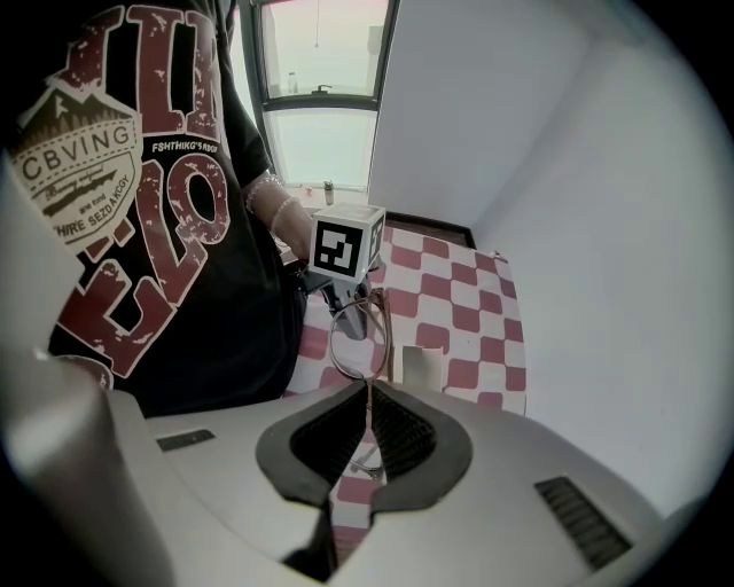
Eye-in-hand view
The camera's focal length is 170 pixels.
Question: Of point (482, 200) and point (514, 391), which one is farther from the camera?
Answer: I think point (482, 200).

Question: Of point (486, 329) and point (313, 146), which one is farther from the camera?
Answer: I think point (313, 146).

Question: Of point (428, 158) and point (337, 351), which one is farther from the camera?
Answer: I think point (428, 158).

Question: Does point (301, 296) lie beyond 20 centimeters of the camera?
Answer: yes

